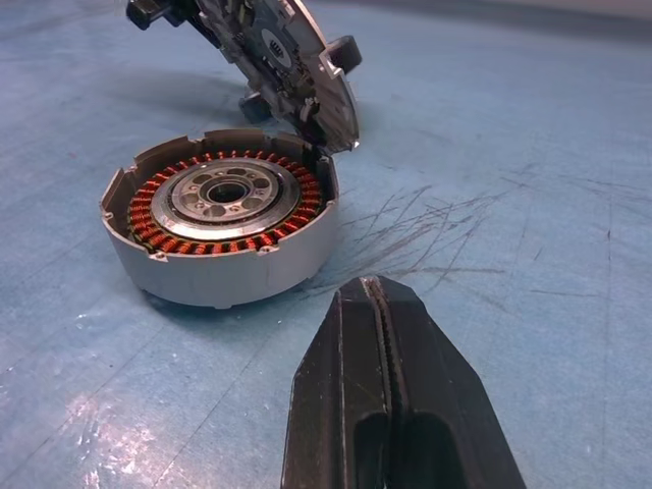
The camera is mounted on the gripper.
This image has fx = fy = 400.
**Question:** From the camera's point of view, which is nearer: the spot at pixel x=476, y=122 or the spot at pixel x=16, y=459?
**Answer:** The spot at pixel x=16, y=459.

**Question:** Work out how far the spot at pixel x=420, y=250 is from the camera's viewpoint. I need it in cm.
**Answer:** Roughly 18.3 centimetres.

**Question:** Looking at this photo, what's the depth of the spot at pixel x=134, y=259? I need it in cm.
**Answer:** Roughly 13.9 centimetres.

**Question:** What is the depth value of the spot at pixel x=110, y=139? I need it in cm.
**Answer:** Roughly 26.0 centimetres.

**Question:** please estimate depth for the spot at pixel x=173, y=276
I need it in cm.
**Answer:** Roughly 13.7 centimetres.

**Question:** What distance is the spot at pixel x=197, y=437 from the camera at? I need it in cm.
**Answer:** Roughly 12.3 centimetres.

